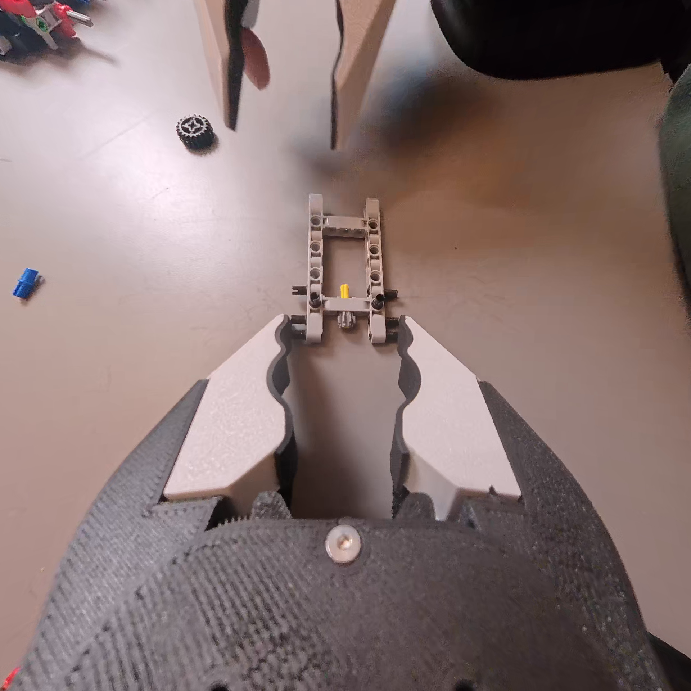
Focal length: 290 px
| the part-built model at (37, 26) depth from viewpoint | 0.182 m |
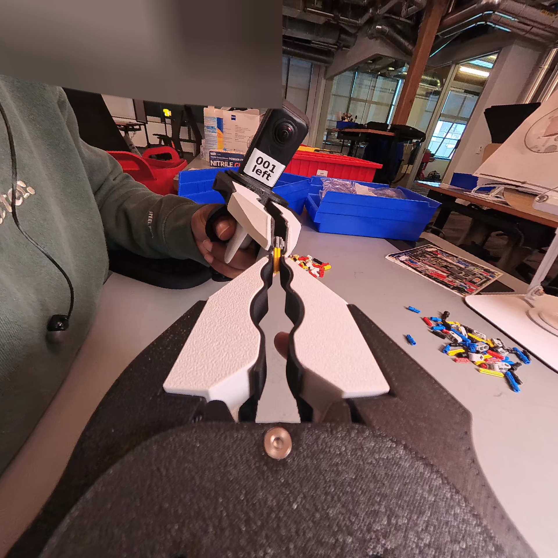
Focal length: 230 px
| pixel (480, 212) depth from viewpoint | 1.660 m |
